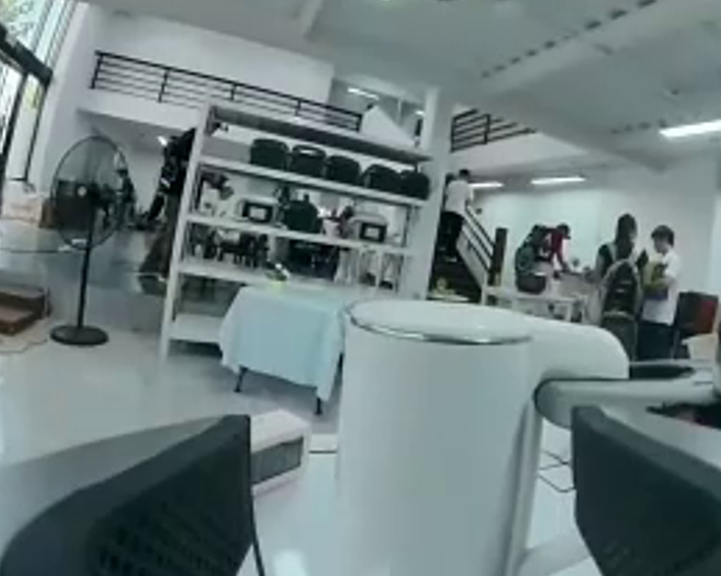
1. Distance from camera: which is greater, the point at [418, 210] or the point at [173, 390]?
The point at [418, 210]
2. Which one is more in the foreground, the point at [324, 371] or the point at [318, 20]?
The point at [324, 371]
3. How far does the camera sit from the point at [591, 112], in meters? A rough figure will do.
3.8 m
